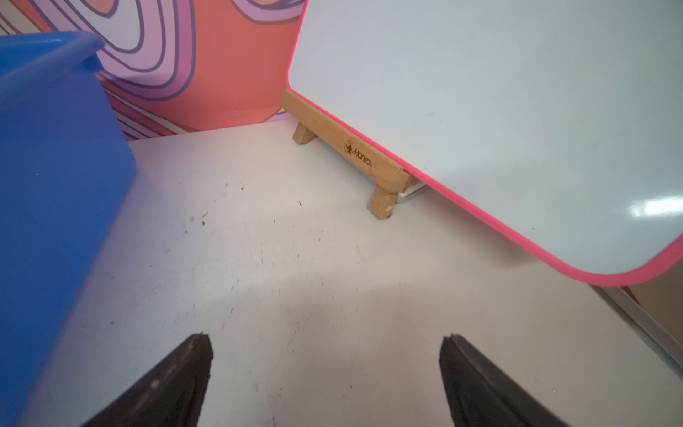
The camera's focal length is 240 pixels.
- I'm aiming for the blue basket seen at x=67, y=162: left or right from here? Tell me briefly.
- That's left.
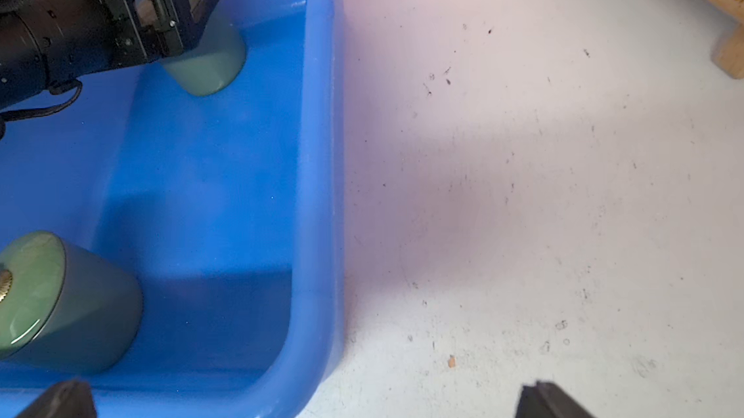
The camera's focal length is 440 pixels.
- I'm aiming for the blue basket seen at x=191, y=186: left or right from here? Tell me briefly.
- That's left.
